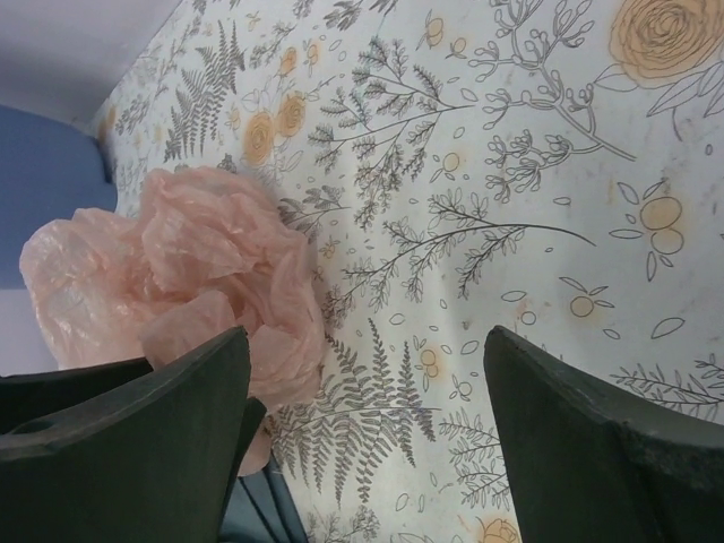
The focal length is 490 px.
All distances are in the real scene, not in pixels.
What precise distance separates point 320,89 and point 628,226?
0.664ft

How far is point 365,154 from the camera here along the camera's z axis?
27.2cm

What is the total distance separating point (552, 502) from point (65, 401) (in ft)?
0.780

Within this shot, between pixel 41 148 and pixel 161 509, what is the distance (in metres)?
0.571

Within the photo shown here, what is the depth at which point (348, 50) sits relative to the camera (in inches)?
11.24

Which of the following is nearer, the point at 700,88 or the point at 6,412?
the point at 700,88

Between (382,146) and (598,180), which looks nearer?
(598,180)

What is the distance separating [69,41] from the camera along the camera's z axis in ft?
1.807

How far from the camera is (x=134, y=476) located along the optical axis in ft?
0.256

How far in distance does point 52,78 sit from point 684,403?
0.727m

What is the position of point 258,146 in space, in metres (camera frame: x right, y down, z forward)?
(-0.074, -0.090, 0.354)

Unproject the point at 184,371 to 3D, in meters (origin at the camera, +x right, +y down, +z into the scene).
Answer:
(-0.038, 0.022, 0.105)

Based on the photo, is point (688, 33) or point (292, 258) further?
point (292, 258)

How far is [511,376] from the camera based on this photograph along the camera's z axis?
0.402 feet

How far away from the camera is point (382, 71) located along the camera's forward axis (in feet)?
0.867

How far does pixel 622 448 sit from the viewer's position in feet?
0.223

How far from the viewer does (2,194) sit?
0.498 meters

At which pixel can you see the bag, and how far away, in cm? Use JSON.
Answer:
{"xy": [179, 272], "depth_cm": 30.3}
